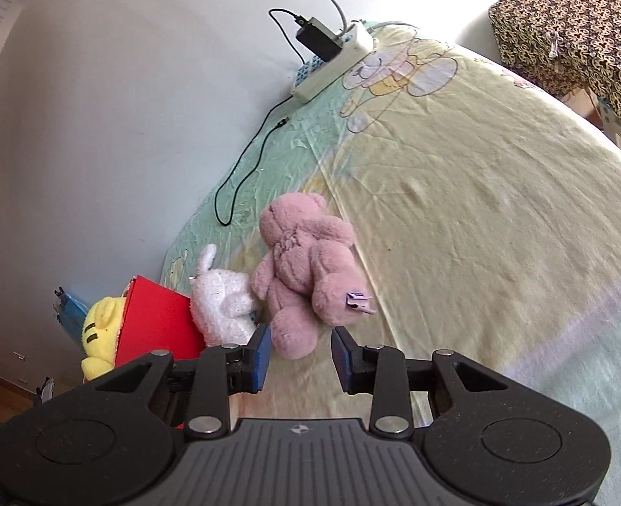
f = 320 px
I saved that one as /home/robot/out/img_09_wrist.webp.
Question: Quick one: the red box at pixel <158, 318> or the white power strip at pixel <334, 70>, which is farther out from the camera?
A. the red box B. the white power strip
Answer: B

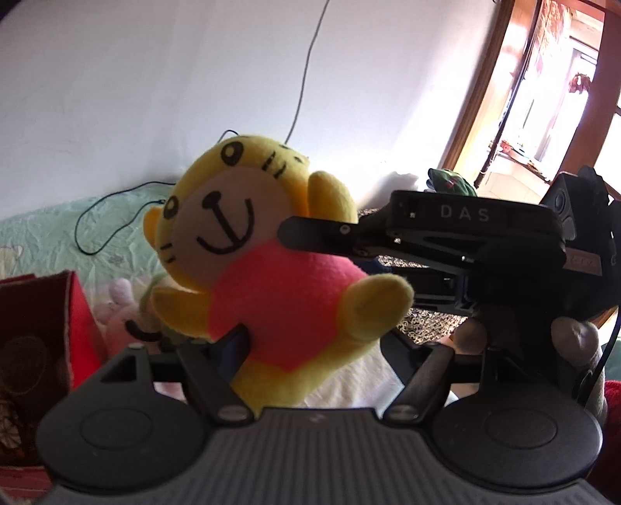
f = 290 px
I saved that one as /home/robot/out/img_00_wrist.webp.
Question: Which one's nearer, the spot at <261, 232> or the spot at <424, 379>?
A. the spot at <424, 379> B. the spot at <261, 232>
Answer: A

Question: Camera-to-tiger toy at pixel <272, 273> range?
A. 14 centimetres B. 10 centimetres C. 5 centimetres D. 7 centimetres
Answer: A

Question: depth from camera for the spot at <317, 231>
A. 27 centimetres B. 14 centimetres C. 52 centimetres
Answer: B

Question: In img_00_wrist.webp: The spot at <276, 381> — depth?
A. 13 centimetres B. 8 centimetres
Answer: A

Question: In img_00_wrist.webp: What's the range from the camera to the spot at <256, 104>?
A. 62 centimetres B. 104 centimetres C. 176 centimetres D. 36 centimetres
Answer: A

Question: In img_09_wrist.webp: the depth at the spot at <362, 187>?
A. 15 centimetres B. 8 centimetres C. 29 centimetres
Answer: C

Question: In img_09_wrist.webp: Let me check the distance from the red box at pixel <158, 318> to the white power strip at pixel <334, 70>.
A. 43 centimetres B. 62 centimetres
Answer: A

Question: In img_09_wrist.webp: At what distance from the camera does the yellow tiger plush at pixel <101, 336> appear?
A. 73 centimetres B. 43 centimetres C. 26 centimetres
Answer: C

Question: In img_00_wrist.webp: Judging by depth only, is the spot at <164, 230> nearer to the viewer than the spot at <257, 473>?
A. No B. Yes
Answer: A

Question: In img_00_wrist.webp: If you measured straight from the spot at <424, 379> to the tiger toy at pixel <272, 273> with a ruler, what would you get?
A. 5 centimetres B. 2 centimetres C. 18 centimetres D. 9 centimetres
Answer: D

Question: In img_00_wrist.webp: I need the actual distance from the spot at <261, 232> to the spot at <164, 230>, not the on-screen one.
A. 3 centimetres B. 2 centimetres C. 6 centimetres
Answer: C

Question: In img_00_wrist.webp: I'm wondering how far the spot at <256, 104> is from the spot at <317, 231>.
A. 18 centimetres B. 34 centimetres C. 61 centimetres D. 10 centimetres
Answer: C

